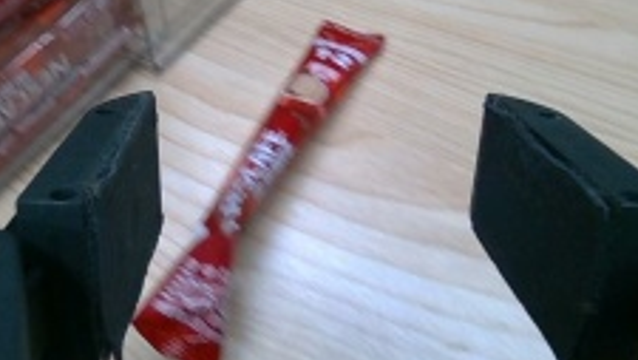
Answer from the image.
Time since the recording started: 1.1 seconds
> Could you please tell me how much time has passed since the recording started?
1.1 seconds have passed since the recording started.
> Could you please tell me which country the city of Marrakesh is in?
Morocco
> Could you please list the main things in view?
Red packet, clear container, gripper jaws, wooden surface
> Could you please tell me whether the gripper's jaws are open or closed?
The gripper's jaws are open.
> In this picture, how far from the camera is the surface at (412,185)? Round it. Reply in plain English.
I'd say 0.20m.
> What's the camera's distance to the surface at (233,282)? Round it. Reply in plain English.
I'd say 0.18m.
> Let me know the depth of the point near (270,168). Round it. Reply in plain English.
It's 0.19m away.
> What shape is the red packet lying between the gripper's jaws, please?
Long and narrow
